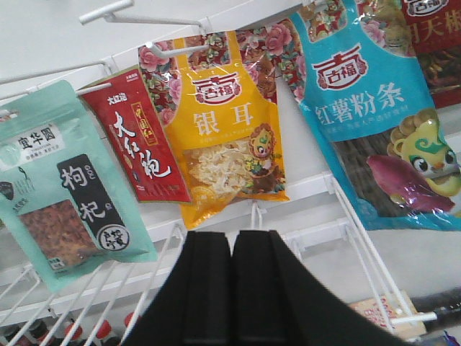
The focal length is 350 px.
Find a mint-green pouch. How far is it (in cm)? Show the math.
Location: (69, 210)
Edges: (21, 98), (93, 269)
Apparent size = √((93 - 21)² + (269 - 98)²) = 186 px
Actual size ≈ 19.0 cm
Depth = focal length · actual size / apparent size = 350 · 19.0 / 186 = 35.8 cm
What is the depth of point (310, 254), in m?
0.688
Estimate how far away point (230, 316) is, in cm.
7.8
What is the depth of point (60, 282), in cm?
38.5
